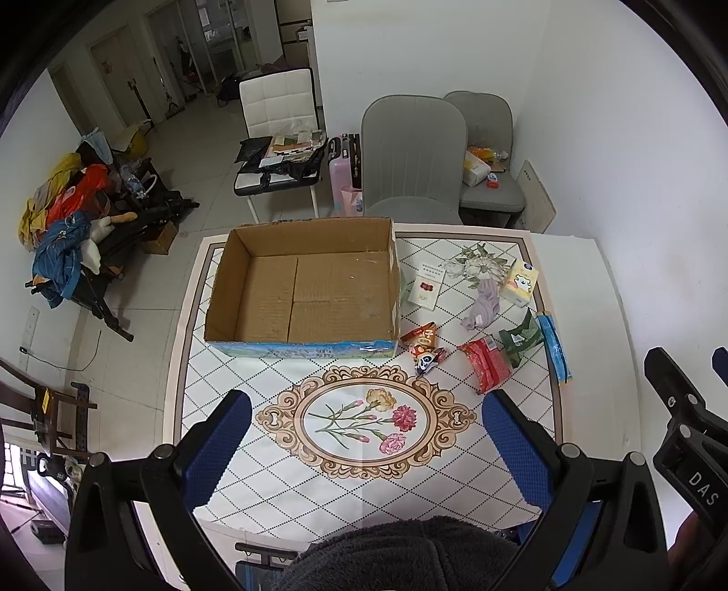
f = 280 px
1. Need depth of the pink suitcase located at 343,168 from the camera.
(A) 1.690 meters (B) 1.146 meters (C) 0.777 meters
(B)
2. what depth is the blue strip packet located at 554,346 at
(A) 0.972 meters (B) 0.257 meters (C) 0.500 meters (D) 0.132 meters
(C)
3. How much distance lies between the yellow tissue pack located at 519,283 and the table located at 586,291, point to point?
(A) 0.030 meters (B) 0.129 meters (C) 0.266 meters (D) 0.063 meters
(C)
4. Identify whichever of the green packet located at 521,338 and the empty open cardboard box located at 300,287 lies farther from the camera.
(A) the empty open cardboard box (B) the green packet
(A)
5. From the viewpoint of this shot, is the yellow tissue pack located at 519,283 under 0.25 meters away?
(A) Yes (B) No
(B)
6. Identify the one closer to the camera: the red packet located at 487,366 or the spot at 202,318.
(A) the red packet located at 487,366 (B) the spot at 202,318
(A)
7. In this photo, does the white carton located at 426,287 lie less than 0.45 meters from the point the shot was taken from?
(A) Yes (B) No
(B)
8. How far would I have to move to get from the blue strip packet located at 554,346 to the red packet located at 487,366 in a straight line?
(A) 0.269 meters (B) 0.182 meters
(B)
